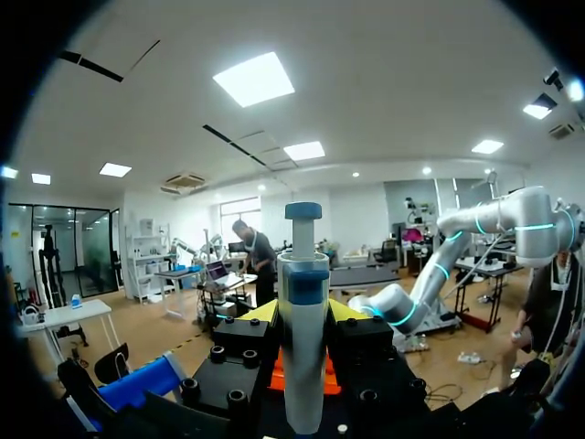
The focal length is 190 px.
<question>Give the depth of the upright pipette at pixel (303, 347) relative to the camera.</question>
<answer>0.09 m</answer>
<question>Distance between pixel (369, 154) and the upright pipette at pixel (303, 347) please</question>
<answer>3.79 m</answer>
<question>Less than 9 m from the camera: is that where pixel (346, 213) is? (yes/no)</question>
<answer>Yes</answer>
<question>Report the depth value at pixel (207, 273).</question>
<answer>2.04 m</answer>
